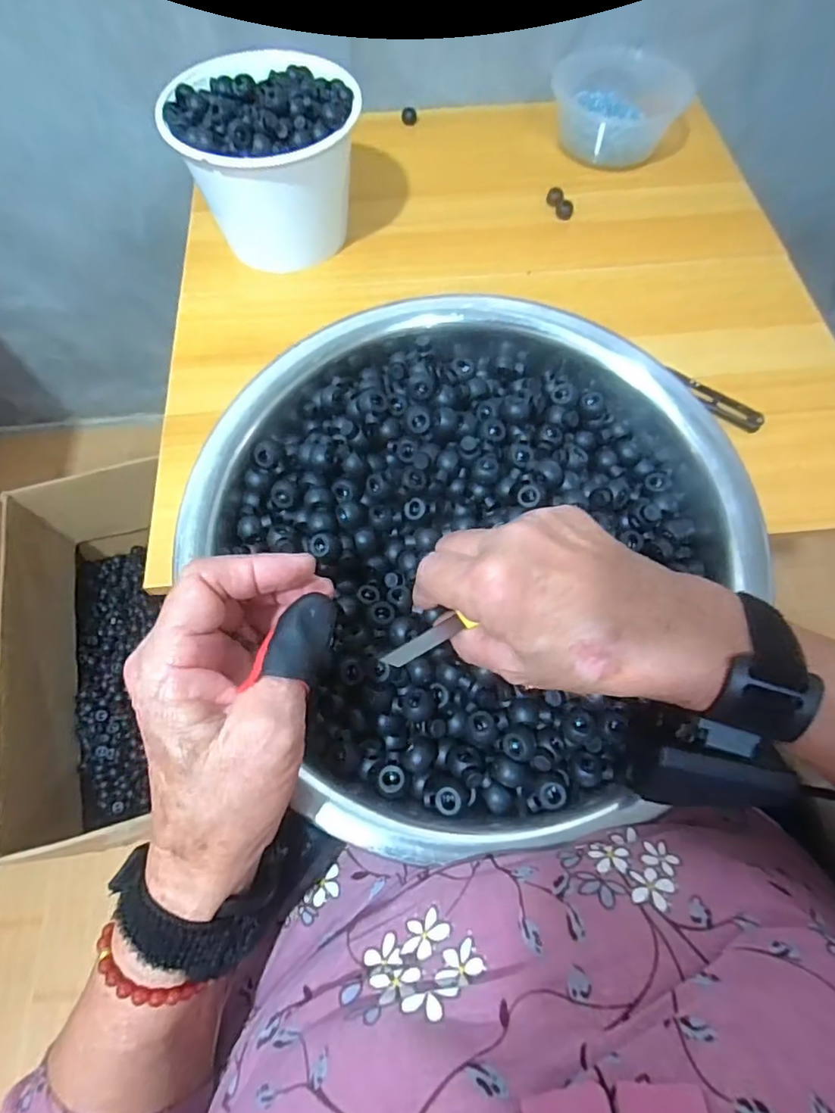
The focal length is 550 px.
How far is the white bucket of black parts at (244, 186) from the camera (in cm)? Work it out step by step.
Edges: (266, 49), (266, 272)
Actual size ~ 20.5 cm
Apparent size = 272 - 49 = 223 px
Distance from the camera = focal length * actual size / apparent size = 550 * 20.5 / 223 = 50.6 cm
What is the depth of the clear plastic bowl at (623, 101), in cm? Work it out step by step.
Edges: (553, 95), (694, 95)
Actual size ~ 15.9 cm
Apparent size = 694 - 553 = 141 px
Distance from the camera = focal length * actual size / apparent size = 550 * 15.9 / 141 = 62.0 cm
